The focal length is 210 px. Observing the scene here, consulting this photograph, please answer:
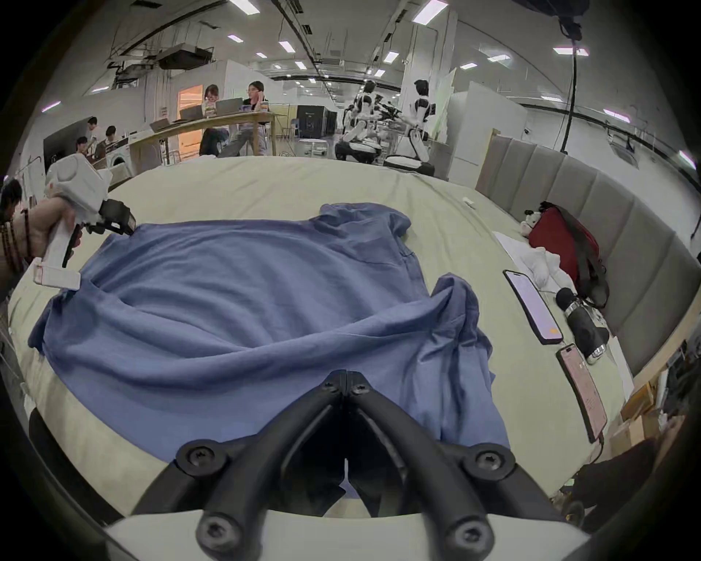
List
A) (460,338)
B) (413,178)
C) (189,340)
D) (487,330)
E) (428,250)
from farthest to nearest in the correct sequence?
(413,178) > (428,250) > (487,330) > (460,338) > (189,340)

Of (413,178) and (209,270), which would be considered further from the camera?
(413,178)

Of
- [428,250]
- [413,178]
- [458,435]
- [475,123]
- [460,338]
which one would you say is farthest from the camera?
[475,123]

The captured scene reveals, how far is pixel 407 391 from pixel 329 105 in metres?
8.86

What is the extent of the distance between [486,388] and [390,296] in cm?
13.7

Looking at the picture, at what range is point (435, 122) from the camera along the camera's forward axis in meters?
2.48

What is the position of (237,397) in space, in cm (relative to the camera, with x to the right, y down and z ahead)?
(-8.1, 8.3, 12.0)

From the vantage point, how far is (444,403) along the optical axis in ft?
0.43

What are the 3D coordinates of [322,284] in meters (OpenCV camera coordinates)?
(-0.030, 0.004, 0.228)

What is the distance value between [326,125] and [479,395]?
914.6cm

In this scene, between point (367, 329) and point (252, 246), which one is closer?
point (367, 329)

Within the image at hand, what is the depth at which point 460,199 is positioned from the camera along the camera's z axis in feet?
2.11

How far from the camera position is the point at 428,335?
17.7cm

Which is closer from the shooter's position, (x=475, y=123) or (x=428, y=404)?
(x=428, y=404)

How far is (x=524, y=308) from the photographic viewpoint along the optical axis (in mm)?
255

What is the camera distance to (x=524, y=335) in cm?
21.2

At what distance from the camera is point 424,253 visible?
31.9cm

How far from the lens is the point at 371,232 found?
308mm

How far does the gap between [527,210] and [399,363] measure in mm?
688

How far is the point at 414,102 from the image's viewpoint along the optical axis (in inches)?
75.69

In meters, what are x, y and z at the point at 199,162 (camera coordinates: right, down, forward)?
(-0.762, -0.598, 0.759)

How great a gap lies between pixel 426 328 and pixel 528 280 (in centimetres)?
31.1
